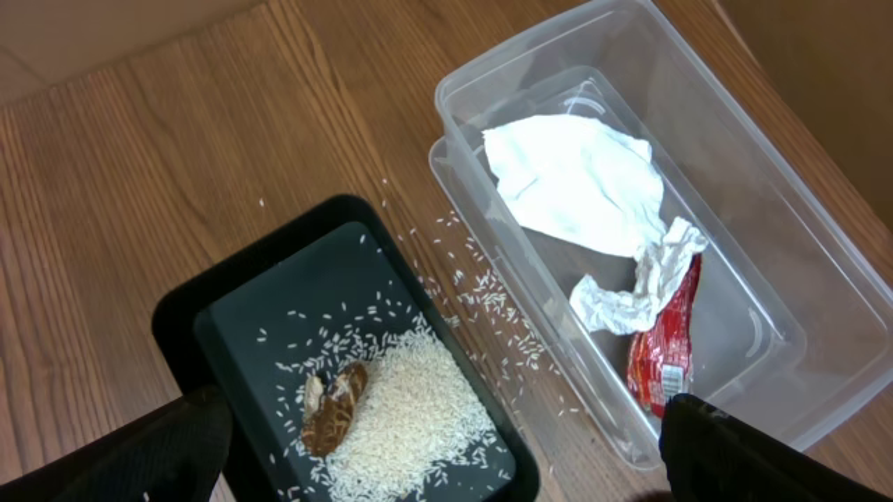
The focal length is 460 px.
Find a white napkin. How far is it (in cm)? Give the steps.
Pixel: (581, 183)
Edges: (542, 116), (660, 310)
Apparent span = √((660 − 542)² + (310 − 116)²) = 227 px
True span ≈ 19.4 cm
Distance = focal length × true span ÷ apparent span = 460 × 19.4 ÷ 227 = 39.3 cm
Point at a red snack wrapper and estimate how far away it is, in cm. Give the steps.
Pixel: (659, 370)
Edges: (640, 333), (690, 337)
Apparent span = √((690 − 640)² + (337 − 333)²) = 50 px
True span ≈ 4.0 cm
Distance = focal length × true span ÷ apparent span = 460 × 4.0 ÷ 50 = 36.8 cm
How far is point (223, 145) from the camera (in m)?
0.413
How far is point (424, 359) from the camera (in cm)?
36.7
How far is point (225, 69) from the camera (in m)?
0.433
